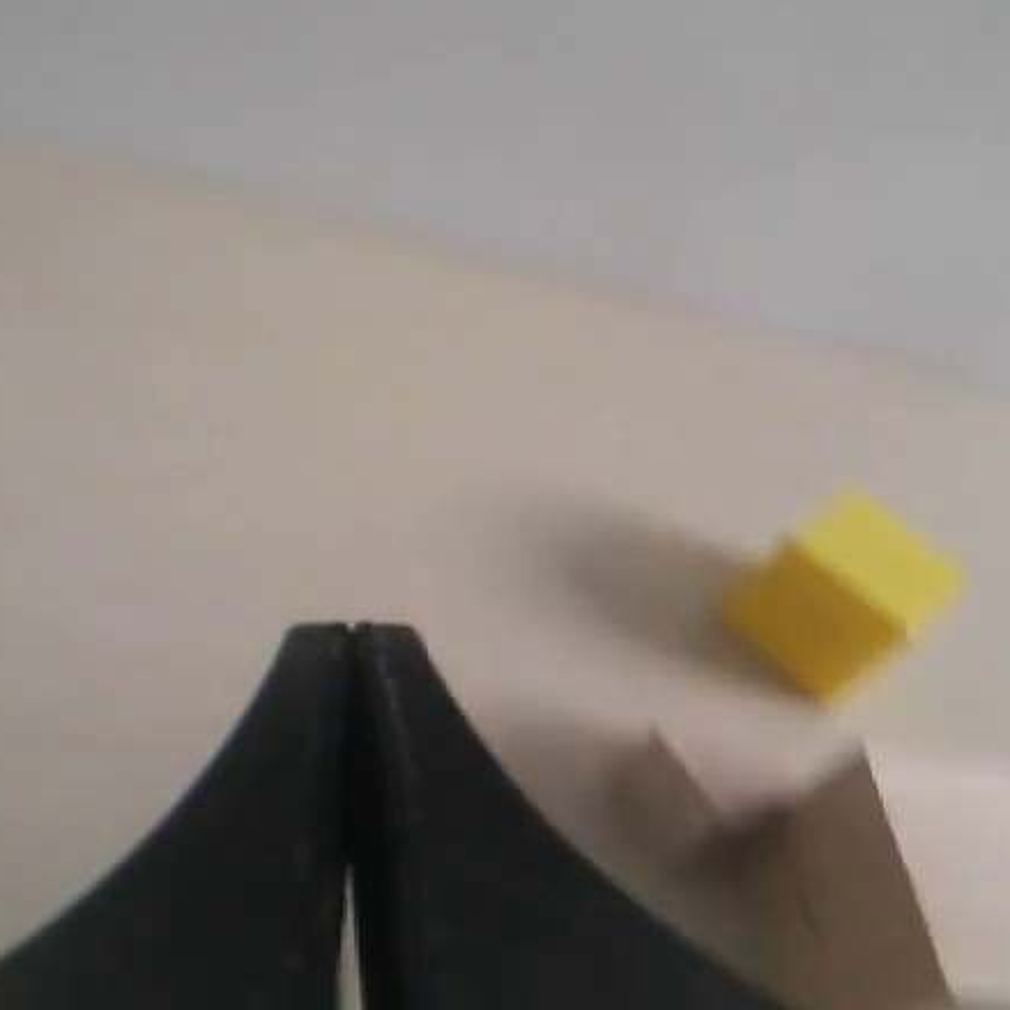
The real-world length of the yellow cube located at (852, 583) comes to approximately 78 mm.
Along the camera's viewing axis, the small cube located at (923, 884) is 318 mm out.
The small cube located at (923, 884) and the yellow cube located at (852, 583) sit about 143 mm from each other.
